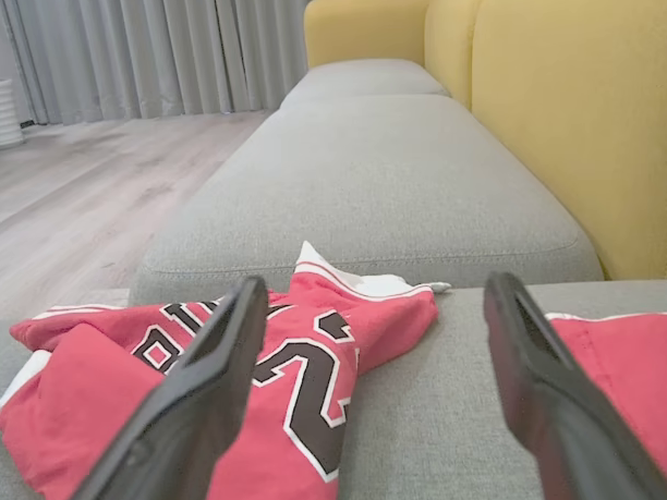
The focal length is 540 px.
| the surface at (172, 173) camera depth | 90.7 inches |
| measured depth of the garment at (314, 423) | 9.1 inches |
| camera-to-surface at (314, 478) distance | 8.4 inches |
